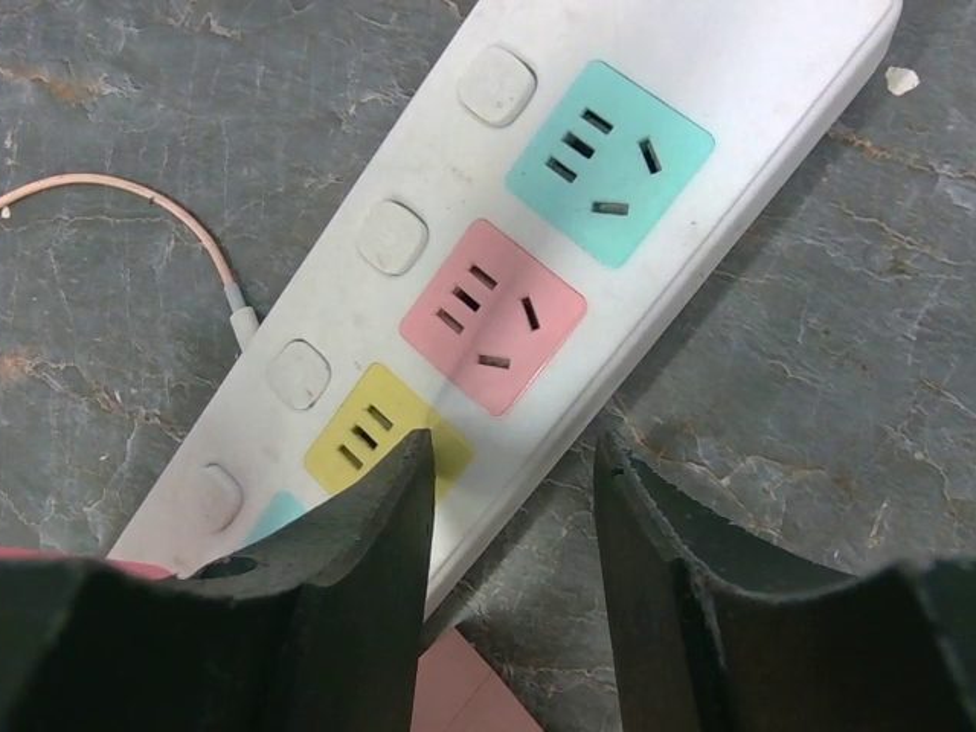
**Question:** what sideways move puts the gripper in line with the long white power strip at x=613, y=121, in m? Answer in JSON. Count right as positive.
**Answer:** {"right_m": 0.021}

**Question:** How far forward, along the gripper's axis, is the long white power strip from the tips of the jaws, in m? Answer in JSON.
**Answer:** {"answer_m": 0.046}

